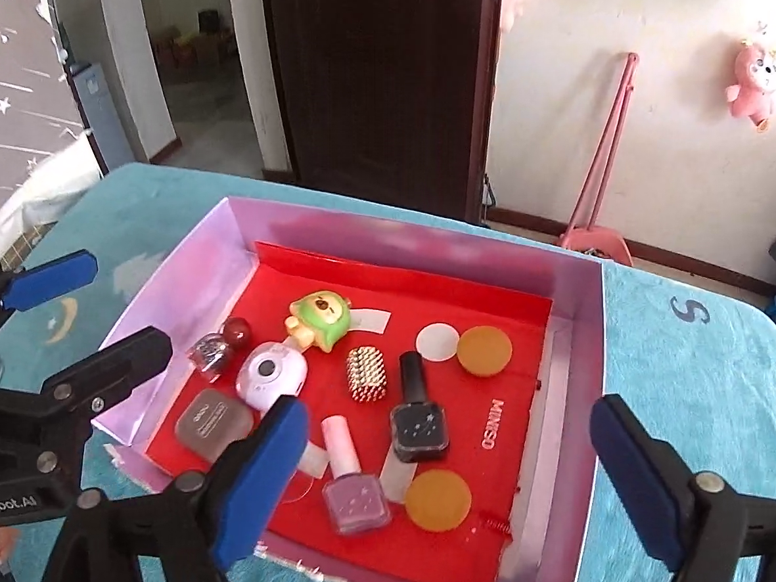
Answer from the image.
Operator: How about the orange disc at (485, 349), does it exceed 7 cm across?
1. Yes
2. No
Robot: 2
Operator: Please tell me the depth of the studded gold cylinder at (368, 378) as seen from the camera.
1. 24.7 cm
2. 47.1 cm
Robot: 1
